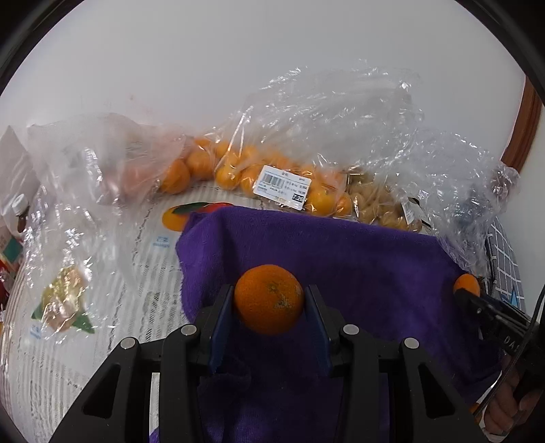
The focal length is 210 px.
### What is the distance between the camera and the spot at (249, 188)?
About 232 mm.

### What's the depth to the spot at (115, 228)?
About 157 mm.

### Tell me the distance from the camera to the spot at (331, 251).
About 194 mm.

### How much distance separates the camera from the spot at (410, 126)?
About 216 mm.

